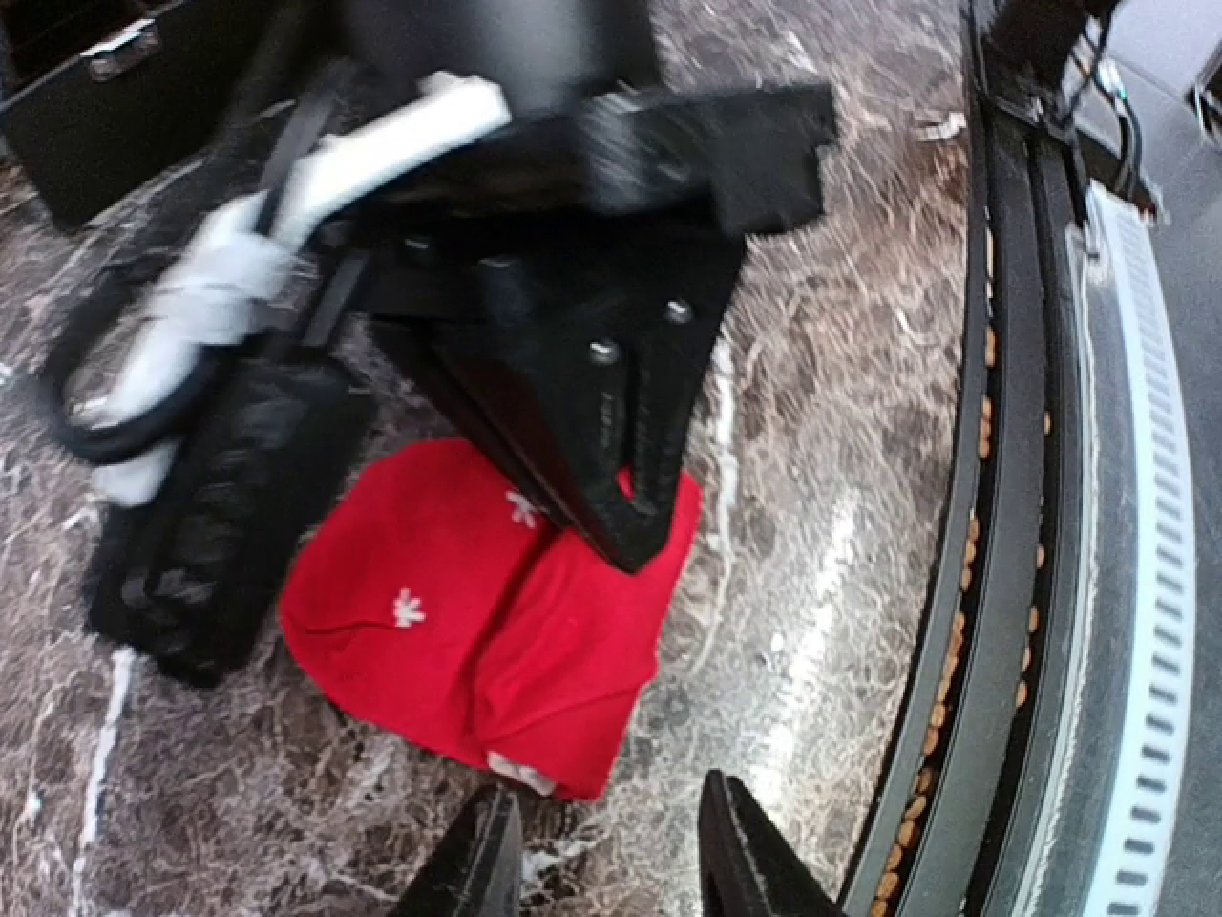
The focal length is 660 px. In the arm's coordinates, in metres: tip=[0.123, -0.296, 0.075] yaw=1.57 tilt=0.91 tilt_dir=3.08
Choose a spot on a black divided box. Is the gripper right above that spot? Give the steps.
Black divided box: at (117, 86)
Going straight down, the gripper lands at: (588, 797)
Offset right in the image: about -0.203 m
Offset up in the image: about 0.238 m
Image right, in the arm's axes = (cos(yaw), sin(yaw)) = (cos(1.57), sin(1.57)) = (0.001, 1.000)
Image up, in the arm's axes = (-sin(yaw), cos(yaw)) = (-1.000, 0.001)
Move = offset right * image right + offset up * image up = -0.203 * (0.001, 1.000) + 0.238 * (-1.000, 0.001) = (-0.238, -0.203) m
Goal = tip + move = (0.123, -0.296) + (-0.238, -0.203) = (-0.115, -0.499) m
Distance to move = sqrt((-0.238)^2 + (-0.203)^2) = 0.313 m
Lined up (within 0.02 m)? 0.313 >= 0.02, so no
